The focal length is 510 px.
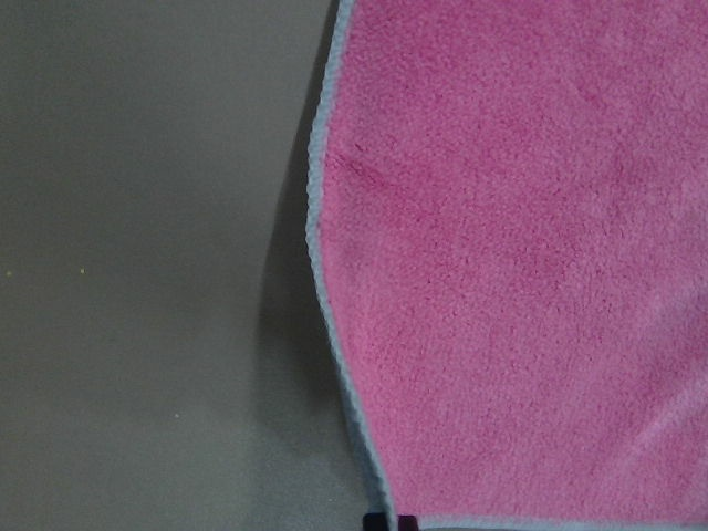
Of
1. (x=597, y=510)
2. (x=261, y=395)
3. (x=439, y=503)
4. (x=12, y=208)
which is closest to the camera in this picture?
(x=12, y=208)

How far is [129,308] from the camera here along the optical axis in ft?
0.542

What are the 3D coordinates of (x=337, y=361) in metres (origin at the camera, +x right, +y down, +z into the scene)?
(-0.006, 0.033, 0.181)

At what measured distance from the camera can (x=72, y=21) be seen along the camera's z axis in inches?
5.86

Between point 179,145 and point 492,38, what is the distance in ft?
0.377

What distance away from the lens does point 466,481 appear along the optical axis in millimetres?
203

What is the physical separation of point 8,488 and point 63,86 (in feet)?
0.418

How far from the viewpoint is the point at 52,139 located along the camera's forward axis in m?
0.152

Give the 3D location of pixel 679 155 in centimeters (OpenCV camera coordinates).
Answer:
(13.5, -4.7, 21.2)

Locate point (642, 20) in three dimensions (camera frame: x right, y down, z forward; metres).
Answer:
(0.113, -0.097, 0.200)

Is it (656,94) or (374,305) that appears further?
(656,94)

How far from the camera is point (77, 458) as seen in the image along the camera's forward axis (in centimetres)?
16.8

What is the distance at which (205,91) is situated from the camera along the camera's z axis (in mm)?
162

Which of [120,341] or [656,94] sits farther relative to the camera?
[656,94]

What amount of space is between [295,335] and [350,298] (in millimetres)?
23

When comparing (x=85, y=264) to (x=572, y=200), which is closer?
(x=85, y=264)

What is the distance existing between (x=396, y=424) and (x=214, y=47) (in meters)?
0.144

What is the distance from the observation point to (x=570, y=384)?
214 mm

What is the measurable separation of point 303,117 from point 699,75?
0.545ft

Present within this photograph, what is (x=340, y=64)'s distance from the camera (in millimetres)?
170

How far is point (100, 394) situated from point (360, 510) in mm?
105

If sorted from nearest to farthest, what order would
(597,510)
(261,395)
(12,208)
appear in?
(12,208) → (261,395) → (597,510)

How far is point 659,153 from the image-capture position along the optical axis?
20.9cm
